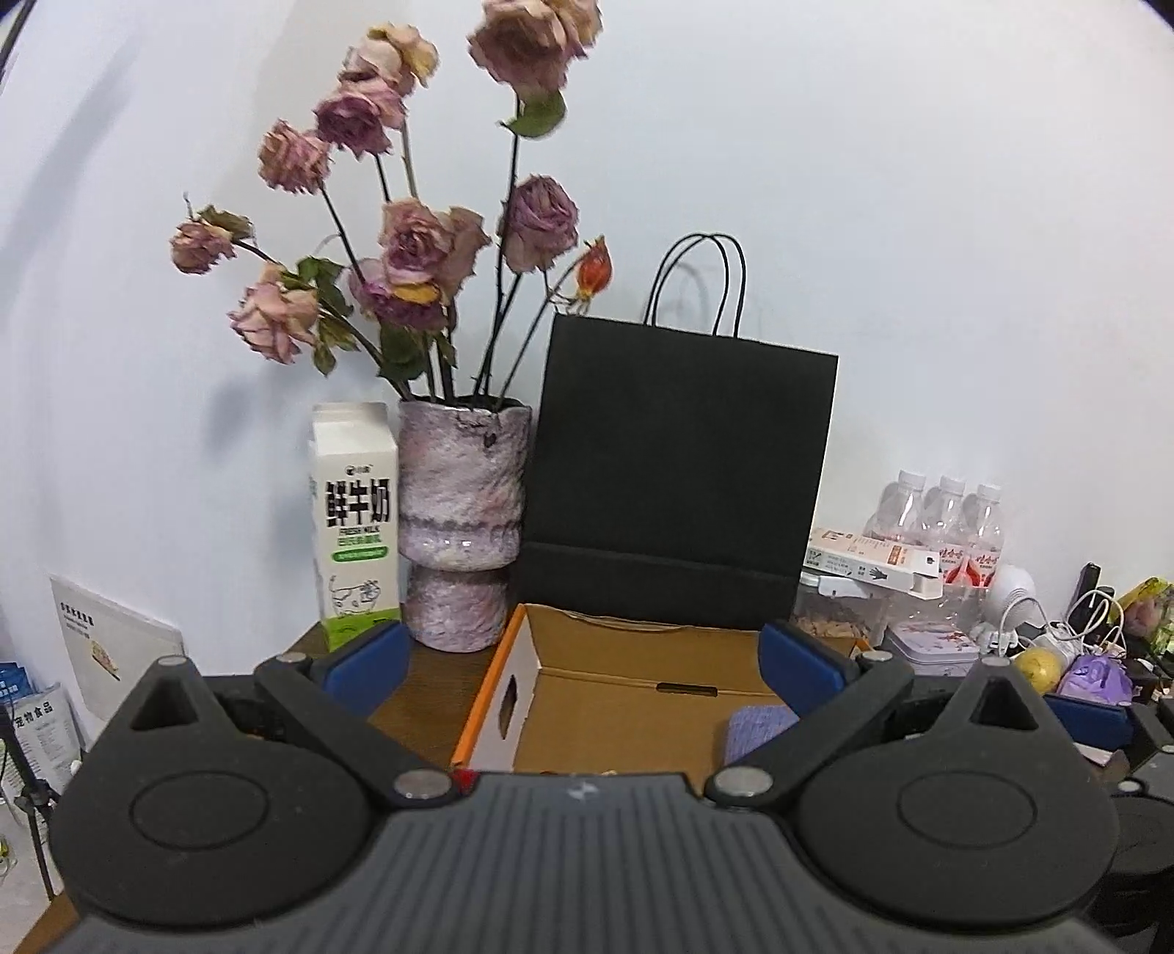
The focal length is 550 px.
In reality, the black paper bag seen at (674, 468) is 9.7 inches wide.
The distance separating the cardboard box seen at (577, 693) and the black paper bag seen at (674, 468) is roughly 8.5 inches.
